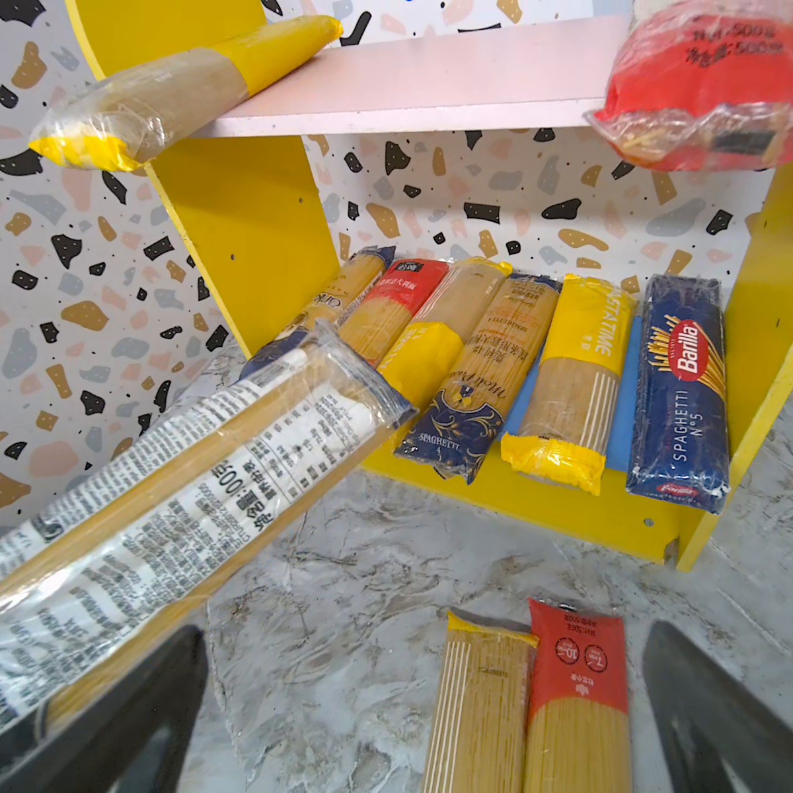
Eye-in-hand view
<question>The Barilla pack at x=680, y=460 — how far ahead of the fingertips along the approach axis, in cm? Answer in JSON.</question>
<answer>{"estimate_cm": 21.2}</answer>
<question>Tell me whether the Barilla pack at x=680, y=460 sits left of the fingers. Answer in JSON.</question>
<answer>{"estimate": false}</answer>
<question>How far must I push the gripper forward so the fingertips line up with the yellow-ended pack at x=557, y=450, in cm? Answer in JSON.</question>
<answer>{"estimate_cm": 24.0}</answer>
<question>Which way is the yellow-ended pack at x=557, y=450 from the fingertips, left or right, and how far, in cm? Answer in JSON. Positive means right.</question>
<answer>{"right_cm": 11.0}</answer>
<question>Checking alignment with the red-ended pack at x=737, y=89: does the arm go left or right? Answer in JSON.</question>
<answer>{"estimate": "right"}</answer>
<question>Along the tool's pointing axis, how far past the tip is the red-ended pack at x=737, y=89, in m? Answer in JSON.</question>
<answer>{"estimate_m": 0.101}</answer>
